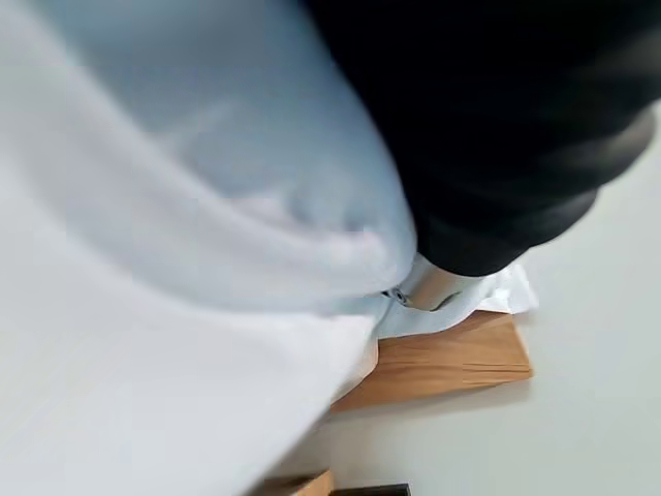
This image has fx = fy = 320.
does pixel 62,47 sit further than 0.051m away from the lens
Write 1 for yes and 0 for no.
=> 1
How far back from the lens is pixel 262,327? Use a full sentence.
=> From the viewpoint of this photo, pixel 262,327 is 0.093m away.
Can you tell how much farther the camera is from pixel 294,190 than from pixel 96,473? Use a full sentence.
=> From the viewpoint, pixel 294,190 is farther than pixel 96,473 by approximately 0.029m.
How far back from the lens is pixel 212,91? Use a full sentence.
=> Seen from the camera, pixel 212,91 lies at a depth of 0.091m.
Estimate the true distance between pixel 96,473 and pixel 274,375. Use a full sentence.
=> A string stretched from pixel 96,473 to pixel 274,375 would measure 0.045m.
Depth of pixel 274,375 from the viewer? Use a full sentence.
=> Relative to the camera, pixel 274,375 sits at a depth of 0.098m.
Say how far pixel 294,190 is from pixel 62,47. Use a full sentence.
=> From pixel 294,190 to pixel 62,47 it is 0.061m.
